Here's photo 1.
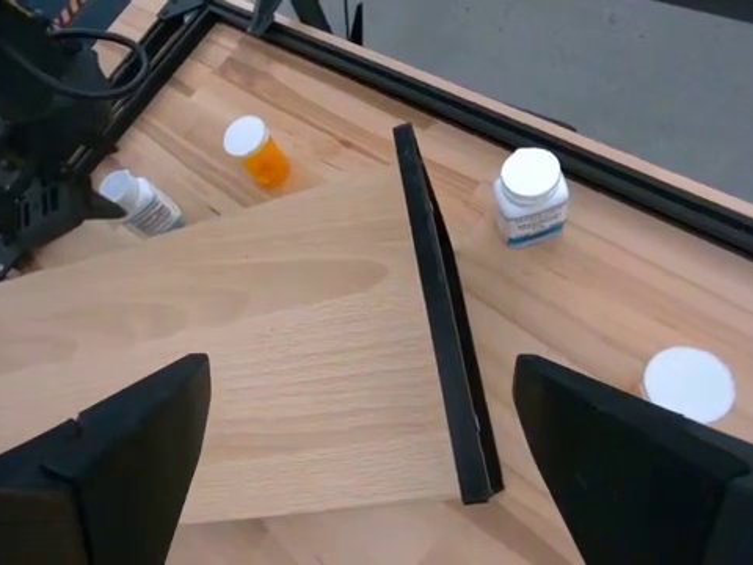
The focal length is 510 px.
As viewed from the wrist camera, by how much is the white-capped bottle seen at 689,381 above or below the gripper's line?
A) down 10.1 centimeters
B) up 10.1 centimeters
A
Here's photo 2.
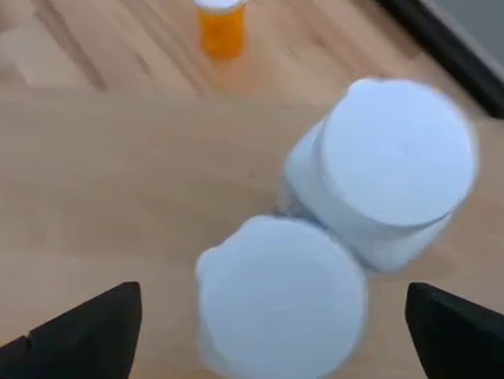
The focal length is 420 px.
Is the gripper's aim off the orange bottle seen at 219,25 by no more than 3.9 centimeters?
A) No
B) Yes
A
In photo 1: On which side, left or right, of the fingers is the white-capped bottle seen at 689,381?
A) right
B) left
A
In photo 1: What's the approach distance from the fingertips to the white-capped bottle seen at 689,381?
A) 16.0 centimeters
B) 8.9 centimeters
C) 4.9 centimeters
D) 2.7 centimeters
A
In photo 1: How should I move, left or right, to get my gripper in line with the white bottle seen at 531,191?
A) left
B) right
B
